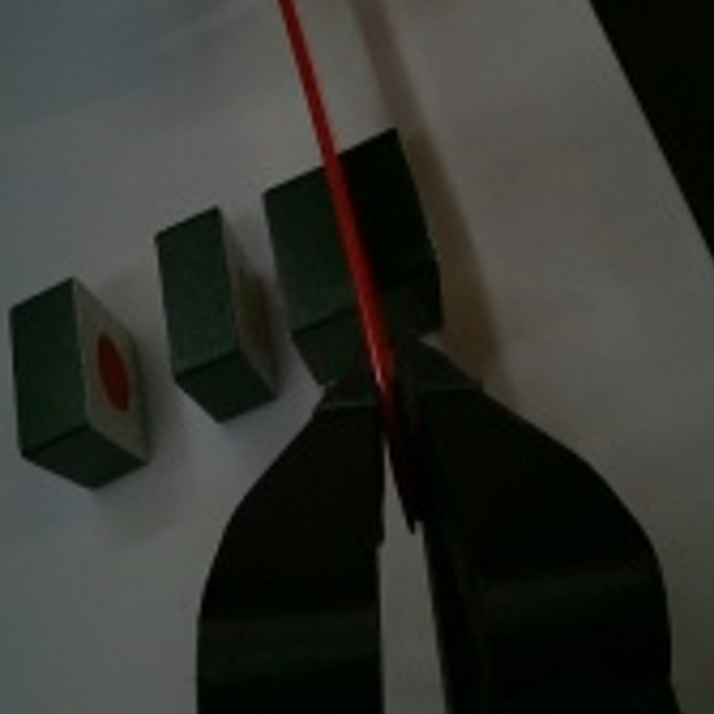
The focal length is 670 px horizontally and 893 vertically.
- For this photo, is pixel 83,382 or pixel 250,228 closer to the camera?
- Pixel 83,382
- What's the depth to pixel 498,220 (cm)?
- 21.1 cm
- What's the z-distance of pixel 130,609 from the camera (cm)?
- 20.4 cm
- Quick one: depth of pixel 677,53 (cm)?
- 21.5 cm
- Could you estimate how far pixel 493,288 is from the camera (cm)?
- 20.7 cm
